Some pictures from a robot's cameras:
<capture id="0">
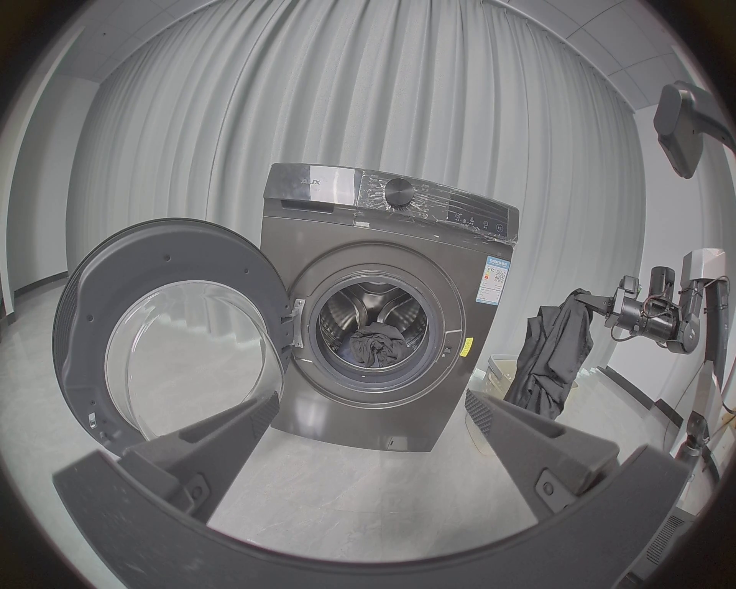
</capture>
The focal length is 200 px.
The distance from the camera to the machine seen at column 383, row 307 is seventy-five centimetres.
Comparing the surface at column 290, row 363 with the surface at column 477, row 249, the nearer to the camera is the surface at column 477, row 249.
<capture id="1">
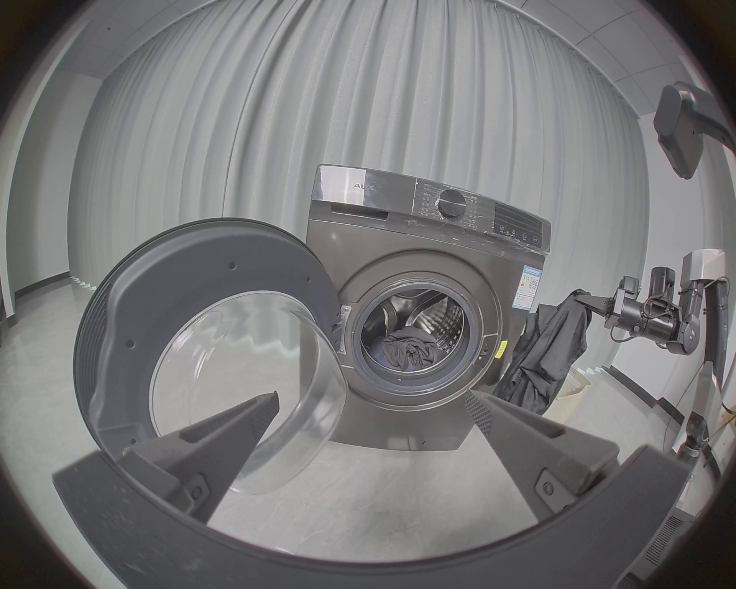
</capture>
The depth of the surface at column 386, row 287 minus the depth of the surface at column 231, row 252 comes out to twenty-six centimetres.
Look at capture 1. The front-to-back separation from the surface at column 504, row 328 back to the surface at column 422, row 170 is thirty-seven centimetres.
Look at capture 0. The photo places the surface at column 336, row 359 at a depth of fifty-eight centimetres.
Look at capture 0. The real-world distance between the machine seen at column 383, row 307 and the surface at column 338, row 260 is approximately thirty-six centimetres.
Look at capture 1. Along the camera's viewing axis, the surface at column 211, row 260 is seventeen centimetres out.
